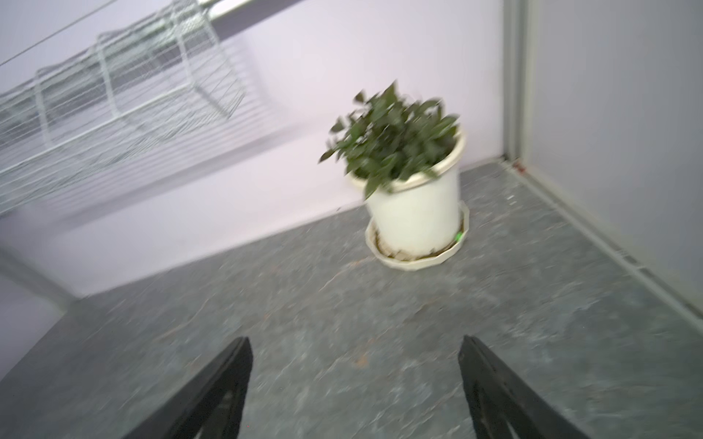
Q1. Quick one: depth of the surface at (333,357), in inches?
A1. 12.2 in

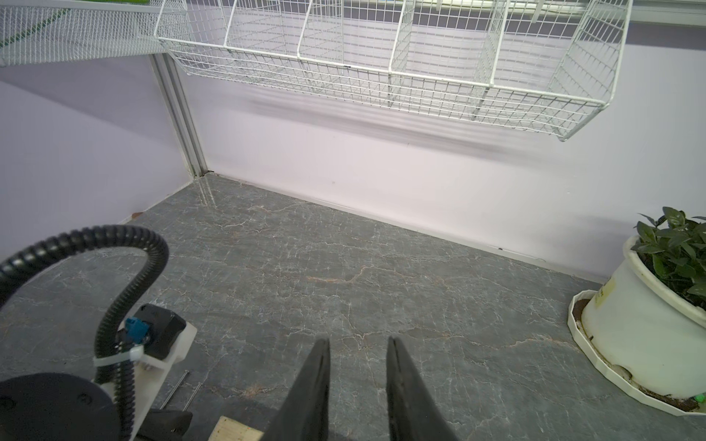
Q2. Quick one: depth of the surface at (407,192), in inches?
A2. 21.7 in

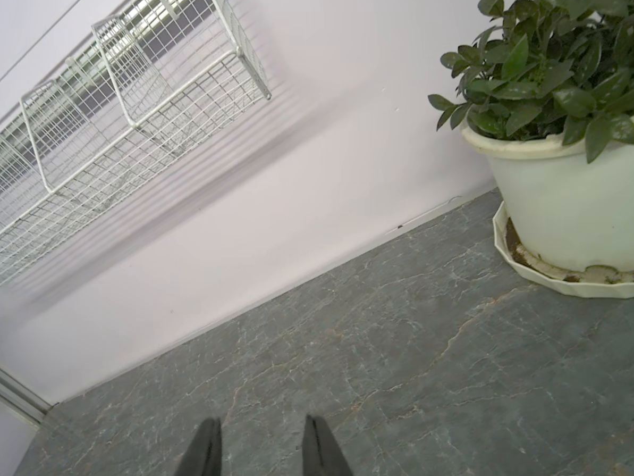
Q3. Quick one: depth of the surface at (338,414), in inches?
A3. 14.3 in

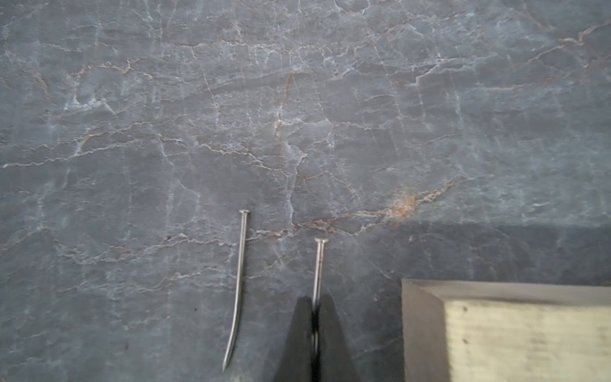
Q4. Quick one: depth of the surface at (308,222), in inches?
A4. 4.6 in

